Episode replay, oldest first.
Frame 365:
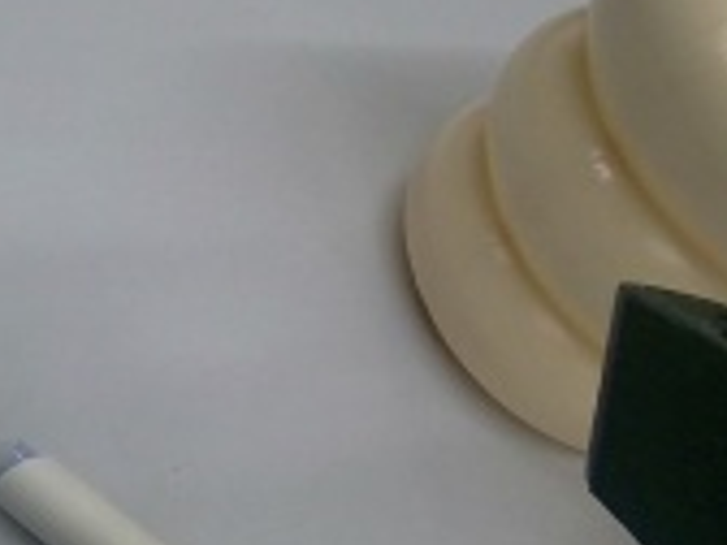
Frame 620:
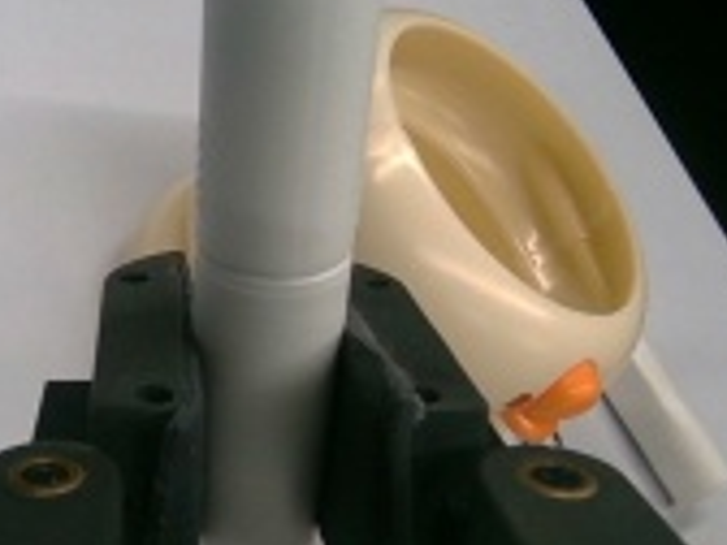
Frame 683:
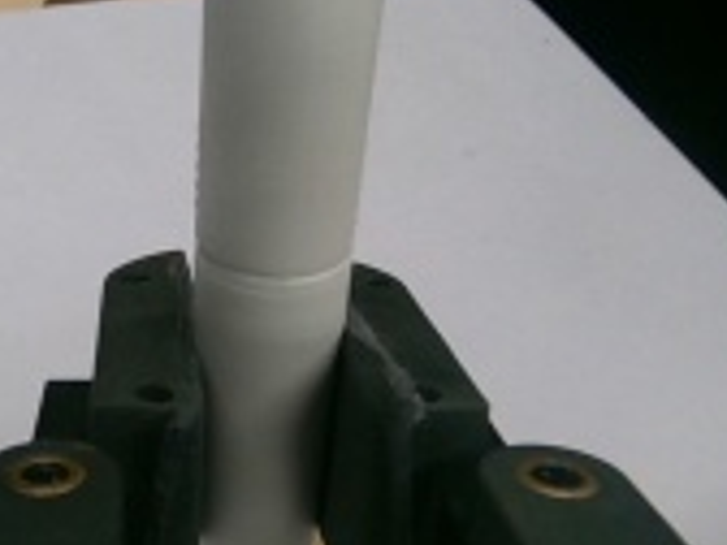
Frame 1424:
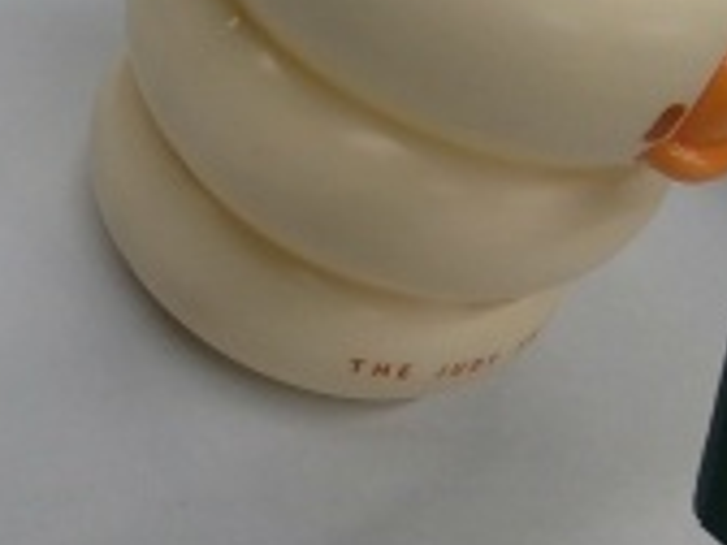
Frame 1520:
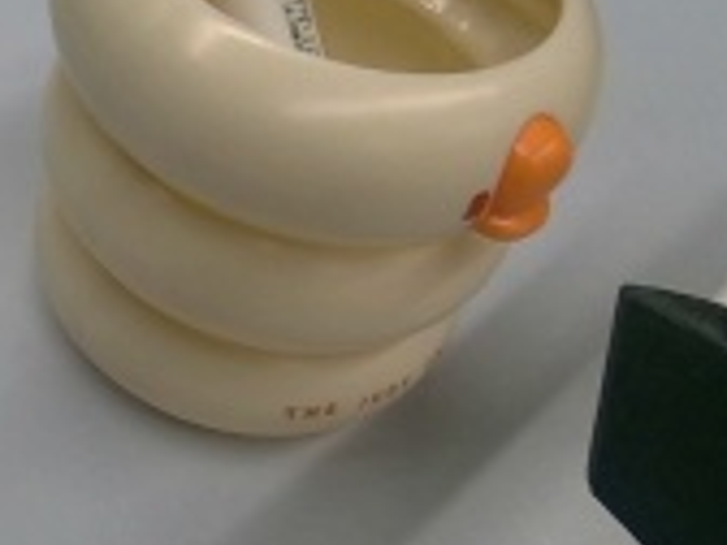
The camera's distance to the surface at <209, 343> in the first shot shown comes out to 7.9 in.
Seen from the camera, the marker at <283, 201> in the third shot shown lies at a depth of 3.5 in.
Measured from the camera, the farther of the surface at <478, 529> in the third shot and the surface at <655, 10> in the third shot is the surface at <655, 10> in the third shot.
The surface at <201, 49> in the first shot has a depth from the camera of 9.8 in.
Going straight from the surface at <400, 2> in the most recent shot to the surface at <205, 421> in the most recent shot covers 4.1 in.
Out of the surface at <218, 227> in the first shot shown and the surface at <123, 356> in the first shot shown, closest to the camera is the surface at <123, 356> in the first shot shown.
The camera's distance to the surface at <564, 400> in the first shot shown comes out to 8.8 in.
